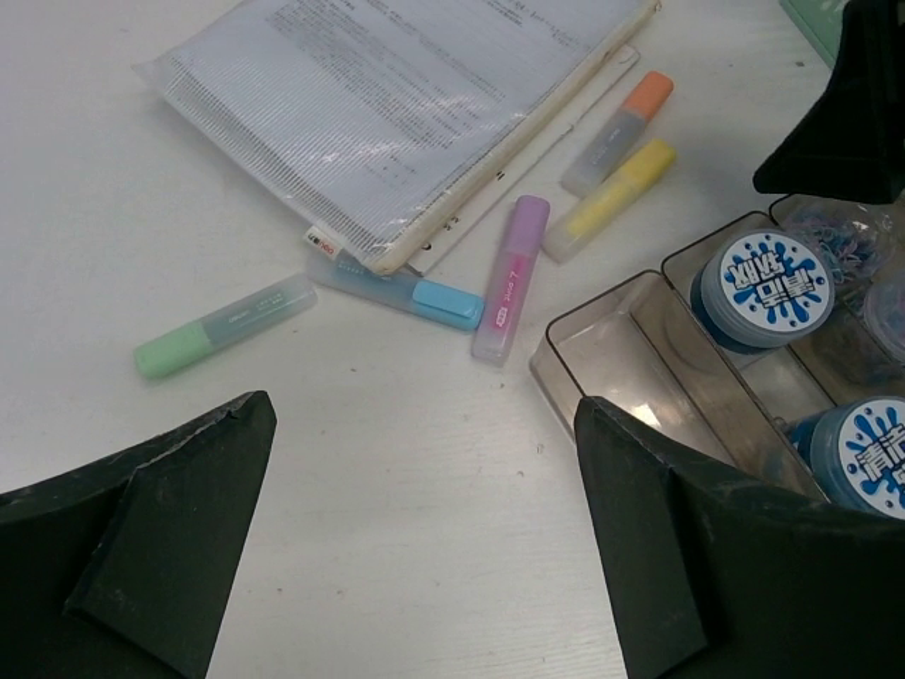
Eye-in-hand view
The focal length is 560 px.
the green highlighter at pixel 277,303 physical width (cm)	2
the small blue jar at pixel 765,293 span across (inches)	3
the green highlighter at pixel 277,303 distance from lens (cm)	36
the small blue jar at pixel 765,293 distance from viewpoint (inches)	12
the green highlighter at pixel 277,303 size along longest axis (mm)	118
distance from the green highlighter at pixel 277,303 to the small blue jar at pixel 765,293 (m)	0.29
